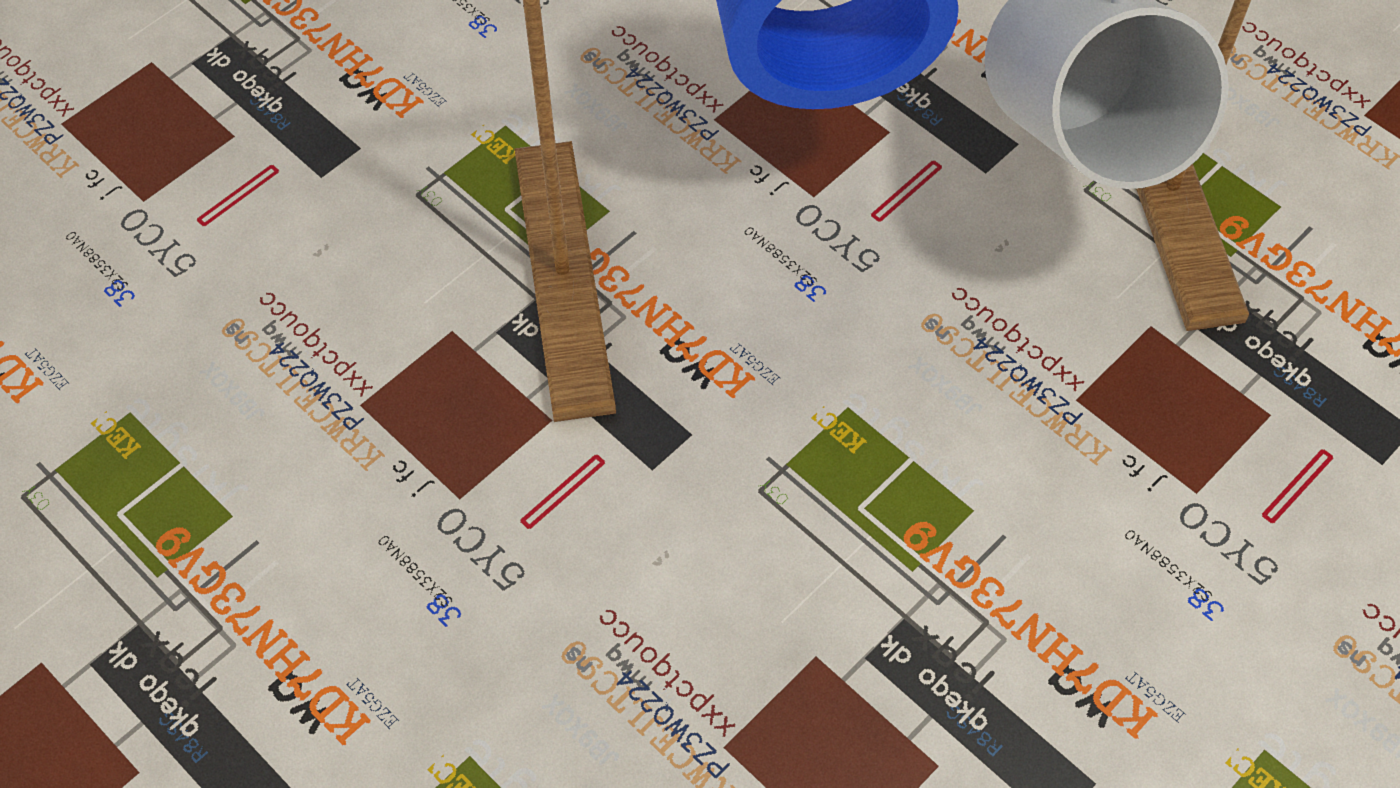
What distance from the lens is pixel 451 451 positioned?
86.3 cm

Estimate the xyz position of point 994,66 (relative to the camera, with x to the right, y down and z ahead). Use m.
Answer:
(0.134, -0.149, 0.828)

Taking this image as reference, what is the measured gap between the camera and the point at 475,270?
3.002ft

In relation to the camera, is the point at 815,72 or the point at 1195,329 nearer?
the point at 815,72

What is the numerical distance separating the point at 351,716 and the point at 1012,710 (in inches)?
11.43

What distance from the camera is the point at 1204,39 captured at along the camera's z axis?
753 mm

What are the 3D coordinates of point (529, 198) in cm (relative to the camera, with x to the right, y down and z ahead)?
(-8.7, -9.9, 92.3)

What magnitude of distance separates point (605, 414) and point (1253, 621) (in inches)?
12.34

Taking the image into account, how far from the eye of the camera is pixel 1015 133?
95.9 centimetres

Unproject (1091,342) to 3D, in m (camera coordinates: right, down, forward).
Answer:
(0.193, -0.025, 0.894)

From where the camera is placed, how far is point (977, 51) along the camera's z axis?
98.7 centimetres

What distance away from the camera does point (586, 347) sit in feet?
2.881

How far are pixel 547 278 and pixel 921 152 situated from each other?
0.692ft

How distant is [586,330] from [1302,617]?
1.176 ft

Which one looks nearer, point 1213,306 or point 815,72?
point 815,72

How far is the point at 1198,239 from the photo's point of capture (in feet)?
2.986

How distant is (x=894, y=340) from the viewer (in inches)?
35.21

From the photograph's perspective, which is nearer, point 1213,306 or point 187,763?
point 187,763

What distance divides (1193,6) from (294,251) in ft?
1.657

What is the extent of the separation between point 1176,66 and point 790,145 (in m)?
0.221

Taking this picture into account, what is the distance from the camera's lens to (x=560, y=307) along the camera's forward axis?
890mm
